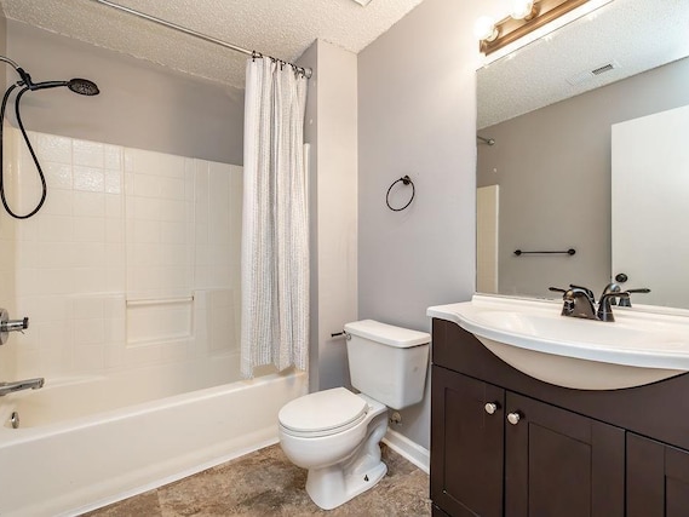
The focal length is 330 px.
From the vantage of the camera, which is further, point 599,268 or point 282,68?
point 282,68

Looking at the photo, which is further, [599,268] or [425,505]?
[425,505]

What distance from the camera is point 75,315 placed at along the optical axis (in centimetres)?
193

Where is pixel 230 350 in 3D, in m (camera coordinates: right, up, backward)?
(-0.85, -0.69, -2.42)

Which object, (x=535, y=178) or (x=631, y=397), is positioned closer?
(x=631, y=397)

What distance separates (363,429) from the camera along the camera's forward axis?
141 centimetres

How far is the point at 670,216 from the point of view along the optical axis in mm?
997

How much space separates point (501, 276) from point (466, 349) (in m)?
0.43

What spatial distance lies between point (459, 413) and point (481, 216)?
2.66ft

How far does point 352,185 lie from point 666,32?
1.42 meters

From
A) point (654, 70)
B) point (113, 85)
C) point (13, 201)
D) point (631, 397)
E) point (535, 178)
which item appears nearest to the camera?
point (631, 397)

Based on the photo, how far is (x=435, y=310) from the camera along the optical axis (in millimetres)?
1230

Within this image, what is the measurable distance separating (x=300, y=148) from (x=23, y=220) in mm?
1604

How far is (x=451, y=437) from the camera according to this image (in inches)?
46.3

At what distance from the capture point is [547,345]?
75cm

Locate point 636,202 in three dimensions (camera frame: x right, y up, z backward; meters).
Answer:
(0.95, 0.18, -1.06)

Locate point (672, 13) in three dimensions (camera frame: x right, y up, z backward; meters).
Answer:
(1.01, 0.76, -1.01)

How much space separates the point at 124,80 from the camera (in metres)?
2.13

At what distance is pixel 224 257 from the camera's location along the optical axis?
8.00 ft

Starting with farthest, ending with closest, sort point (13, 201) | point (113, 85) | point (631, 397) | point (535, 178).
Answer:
point (113, 85)
point (13, 201)
point (535, 178)
point (631, 397)

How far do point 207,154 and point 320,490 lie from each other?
7.49ft

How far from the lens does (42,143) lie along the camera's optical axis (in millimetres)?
1847

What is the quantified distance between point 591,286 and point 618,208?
0.27 m
